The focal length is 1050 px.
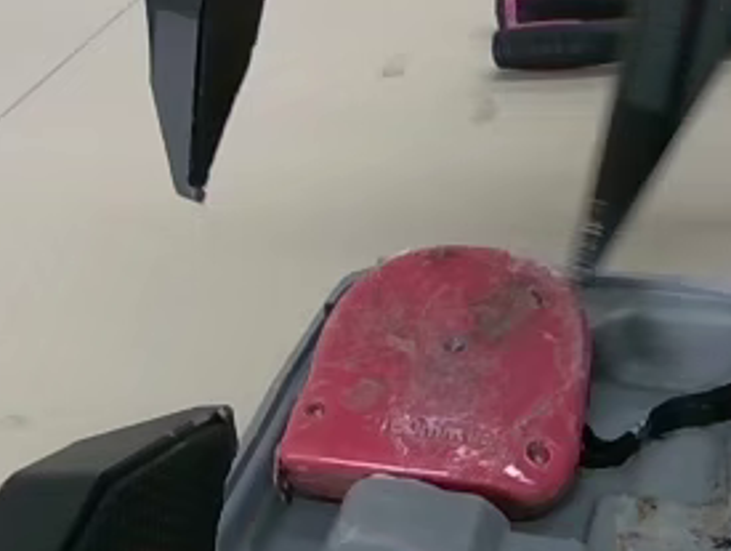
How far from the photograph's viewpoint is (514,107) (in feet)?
1.177

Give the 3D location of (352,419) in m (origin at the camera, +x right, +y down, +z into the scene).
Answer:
(-0.003, 0.029, 0.214)

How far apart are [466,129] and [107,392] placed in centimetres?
14.8

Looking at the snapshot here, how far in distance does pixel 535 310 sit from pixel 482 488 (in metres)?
0.046

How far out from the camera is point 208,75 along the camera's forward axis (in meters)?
0.193

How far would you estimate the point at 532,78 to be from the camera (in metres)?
0.374

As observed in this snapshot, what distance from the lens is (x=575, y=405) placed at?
206 mm

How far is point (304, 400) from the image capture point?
0.725 ft

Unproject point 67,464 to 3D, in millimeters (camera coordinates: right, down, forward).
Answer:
(-22, 14, 80)

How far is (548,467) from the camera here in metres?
0.196

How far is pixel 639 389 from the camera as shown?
8.83 inches

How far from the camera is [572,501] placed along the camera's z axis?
0.657 ft

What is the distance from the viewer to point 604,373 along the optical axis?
0.230 metres

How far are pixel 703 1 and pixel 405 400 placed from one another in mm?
96

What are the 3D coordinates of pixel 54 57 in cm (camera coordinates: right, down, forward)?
(-13.3, -9.3, 48.0)
